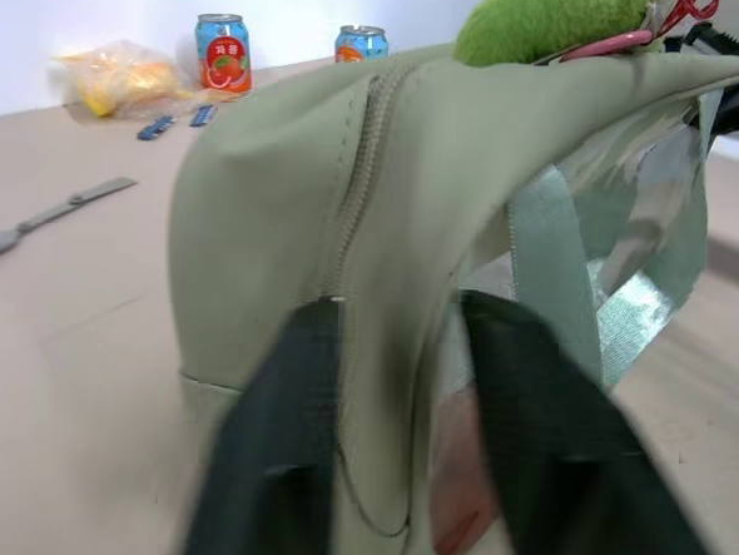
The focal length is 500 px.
1. Let me know the depth of the spot at (73, 401). (Unit: meters) Just the number.
0.217
2. Let me know the depth of the spot at (599, 402). (Unit: meters) Just the number.
0.074
3. Let me know the depth of the spot at (105, 120). (Unit: meters) Just the number.
0.526
4. Let me know the depth of the spot at (392, 172). (Unit: meters) Just the number.
0.113
